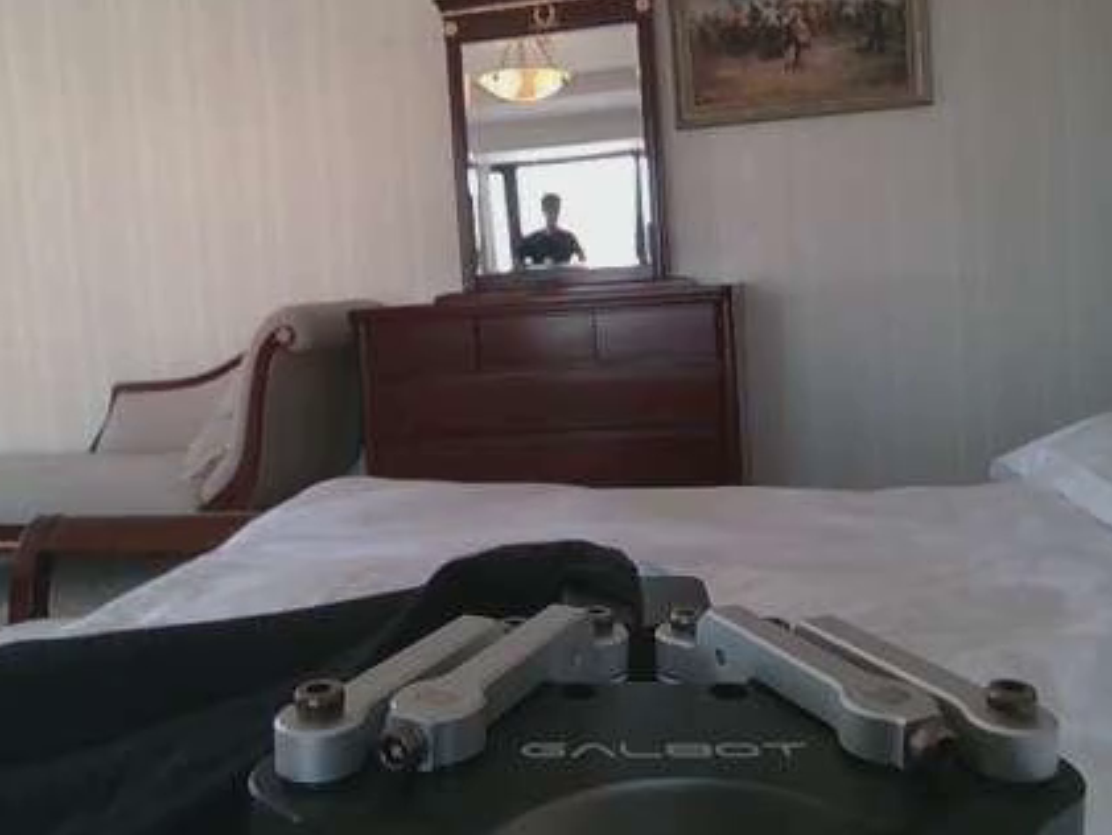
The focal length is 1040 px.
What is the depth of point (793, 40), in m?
3.294
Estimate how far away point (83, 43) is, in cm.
383.2
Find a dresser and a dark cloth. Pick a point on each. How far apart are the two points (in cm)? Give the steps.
Dresser: pixel (579, 387), depth ≈ 304.5 cm
Dark cloth: pixel (556, 244), depth ≈ 349.3 cm
Gap in the image plane ≈ 47.3 cm
Depth gap = 349.3 − 304.5 = 44.8 cm
Total distance = √(gap in the image plane² + depth gap²) = √(47.3² + 44.8²) = 65.1 cm
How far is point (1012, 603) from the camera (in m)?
0.877
